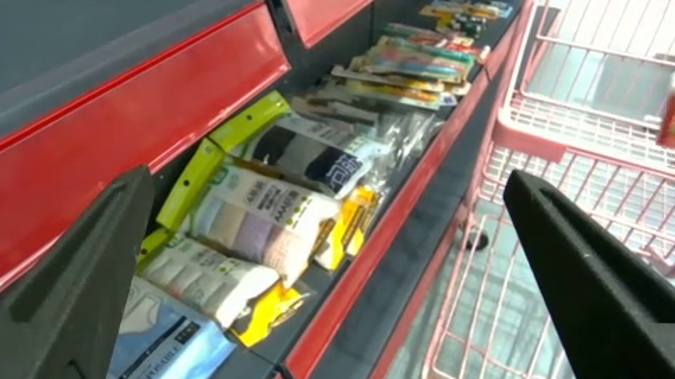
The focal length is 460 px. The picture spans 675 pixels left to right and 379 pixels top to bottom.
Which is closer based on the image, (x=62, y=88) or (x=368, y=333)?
(x=62, y=88)

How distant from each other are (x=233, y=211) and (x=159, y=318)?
18.1 centimetres

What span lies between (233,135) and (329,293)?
29.4 centimetres

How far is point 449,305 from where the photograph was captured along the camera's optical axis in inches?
47.67

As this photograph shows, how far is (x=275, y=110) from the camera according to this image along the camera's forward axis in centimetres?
77.2

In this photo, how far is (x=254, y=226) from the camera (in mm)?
615

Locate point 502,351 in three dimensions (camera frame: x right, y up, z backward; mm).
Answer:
(394, -392, -1129)

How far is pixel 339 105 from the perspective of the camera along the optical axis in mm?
879

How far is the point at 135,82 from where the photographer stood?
0.179 meters

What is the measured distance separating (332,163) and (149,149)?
0.472 meters

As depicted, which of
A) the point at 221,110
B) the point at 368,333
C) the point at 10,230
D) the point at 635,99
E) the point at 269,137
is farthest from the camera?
the point at 635,99

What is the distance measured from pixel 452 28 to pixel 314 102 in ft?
1.949

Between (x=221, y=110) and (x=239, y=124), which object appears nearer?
(x=221, y=110)

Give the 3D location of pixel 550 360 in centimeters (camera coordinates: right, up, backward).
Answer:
(49.8, -40.4, -111.4)

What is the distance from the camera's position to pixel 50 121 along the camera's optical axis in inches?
6.04

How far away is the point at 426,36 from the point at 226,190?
0.789m

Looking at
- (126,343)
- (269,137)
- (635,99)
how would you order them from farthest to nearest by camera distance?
(635,99) > (269,137) > (126,343)

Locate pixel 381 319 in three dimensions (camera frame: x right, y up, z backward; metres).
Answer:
(0.098, -0.299, -1.053)

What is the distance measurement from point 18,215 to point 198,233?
514 mm

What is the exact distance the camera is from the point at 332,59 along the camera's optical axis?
106.5cm

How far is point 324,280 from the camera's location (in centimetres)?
62.1

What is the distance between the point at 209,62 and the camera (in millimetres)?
209

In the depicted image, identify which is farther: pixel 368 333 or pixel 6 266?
pixel 368 333
